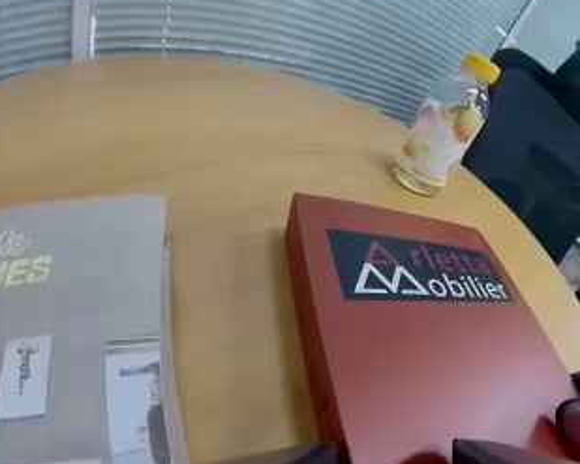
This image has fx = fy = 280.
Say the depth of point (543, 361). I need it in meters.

0.097 meters

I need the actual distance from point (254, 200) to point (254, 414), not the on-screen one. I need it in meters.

0.171 meters

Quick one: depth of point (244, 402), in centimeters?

12.3 centimeters

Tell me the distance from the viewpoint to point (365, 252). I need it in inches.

5.6 inches

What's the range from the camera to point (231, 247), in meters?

0.204 meters

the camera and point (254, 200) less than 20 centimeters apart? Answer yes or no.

no

